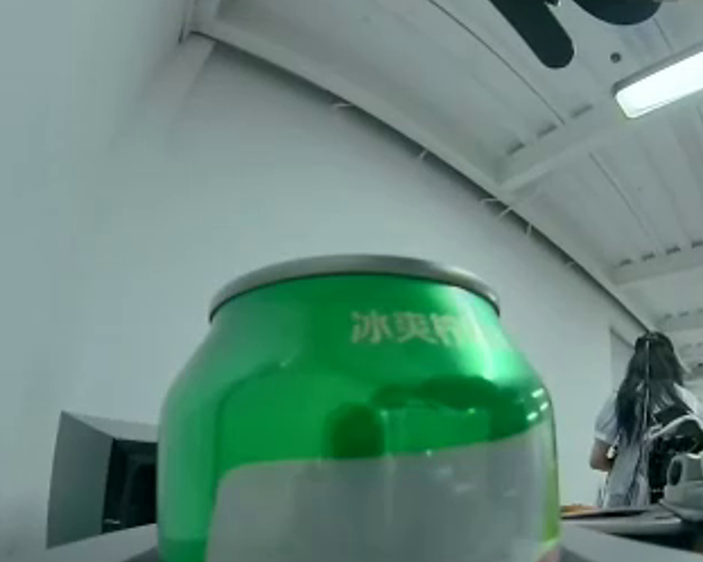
Input: Is the can at pixel (360, 508) nearer the camera than pixel (256, 62) is? Answer yes or no.
Output: Yes
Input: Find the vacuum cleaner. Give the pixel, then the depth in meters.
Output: I can't see the vacuum cleaner here.
Input: pixel (166, 217) or pixel (460, 529) nearer to camera
Output: Pixel (460, 529) is closest.
